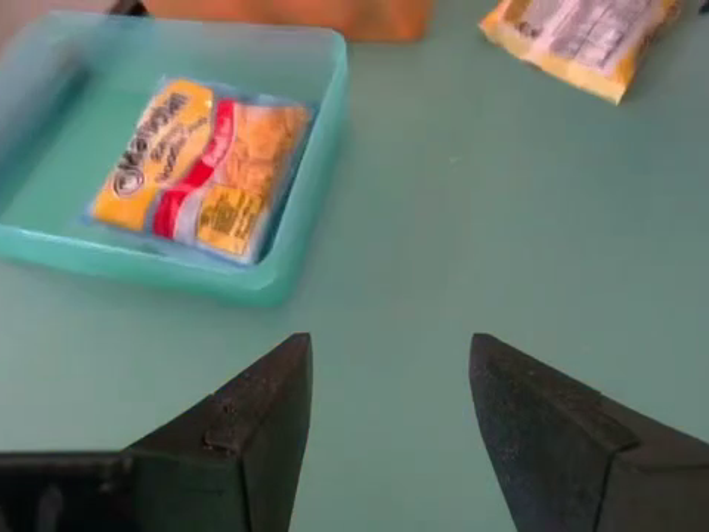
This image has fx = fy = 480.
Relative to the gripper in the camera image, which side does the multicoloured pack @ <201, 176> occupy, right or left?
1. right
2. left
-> 2.
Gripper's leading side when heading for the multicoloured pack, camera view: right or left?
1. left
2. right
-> 1.
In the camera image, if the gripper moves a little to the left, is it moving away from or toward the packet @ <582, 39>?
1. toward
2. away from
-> 2.
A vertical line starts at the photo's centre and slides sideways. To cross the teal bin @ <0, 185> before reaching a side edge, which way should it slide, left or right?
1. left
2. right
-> 1.
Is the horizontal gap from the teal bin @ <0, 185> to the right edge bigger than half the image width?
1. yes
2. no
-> 1.
